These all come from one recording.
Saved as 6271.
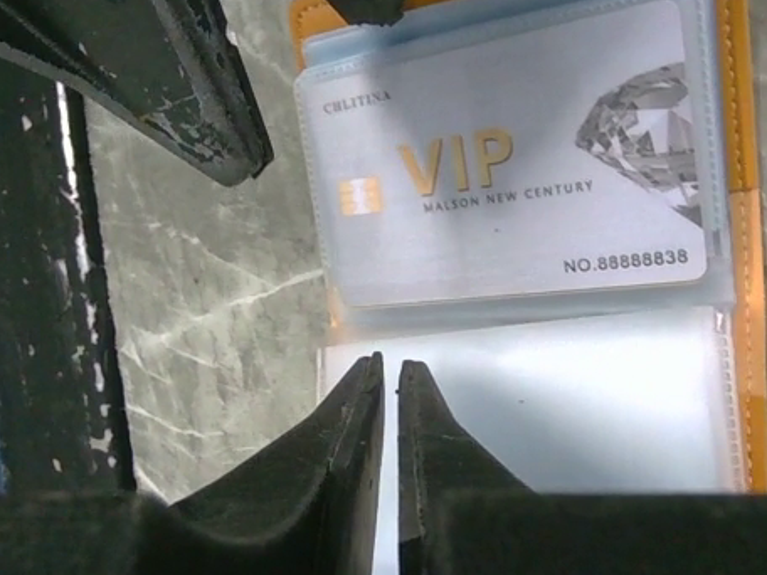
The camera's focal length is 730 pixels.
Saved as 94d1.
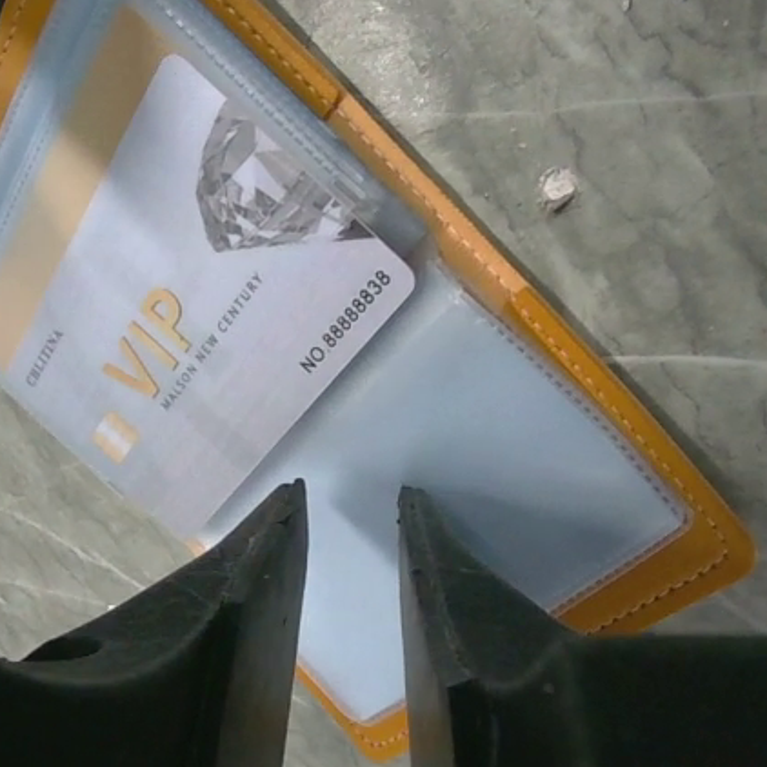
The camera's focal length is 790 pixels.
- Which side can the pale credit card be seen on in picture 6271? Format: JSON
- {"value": "right"}
